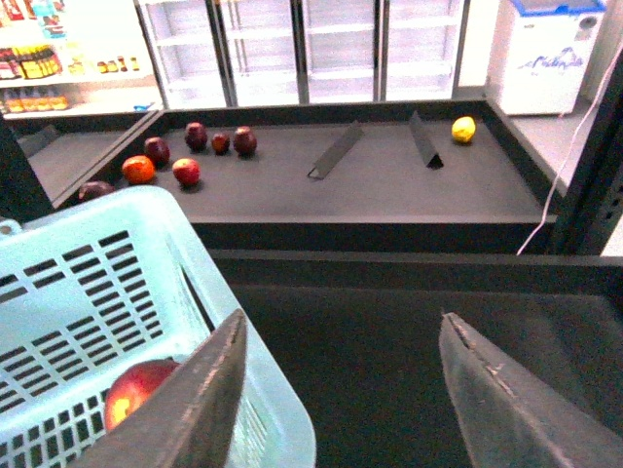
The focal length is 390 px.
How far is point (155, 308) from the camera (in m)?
0.405
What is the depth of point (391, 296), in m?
0.680
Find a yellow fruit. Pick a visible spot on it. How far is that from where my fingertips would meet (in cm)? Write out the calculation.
Where the fingertips would meet: at (342, 326), depth ≈ 10.0 cm
Yellow fruit: at (464, 130), depth ≈ 114.4 cm
Ahead = object depth − fingertip depth = 114.4 − 10.0 = 104.4 cm
Right of the fingertips ≈ 44.6 cm
Down from the fingertips ≈ -34.4 cm
Distance = √(ahead² + right² + down²) = √(104.4² + 44.6² + (-34.4)²) = 118.6 cm
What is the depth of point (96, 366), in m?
0.401
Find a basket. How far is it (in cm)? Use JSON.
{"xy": [108, 209], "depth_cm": 32.7}
